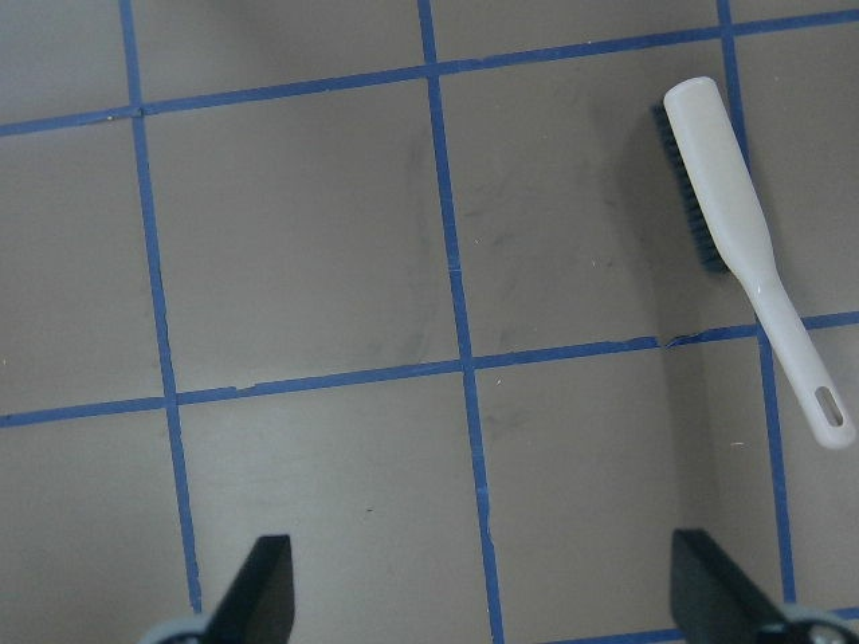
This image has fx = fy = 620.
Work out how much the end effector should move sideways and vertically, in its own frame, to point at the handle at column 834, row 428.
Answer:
Right 25.0 centimeters and down 3.7 centimeters.
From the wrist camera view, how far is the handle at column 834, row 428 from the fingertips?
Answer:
35.4 centimeters.
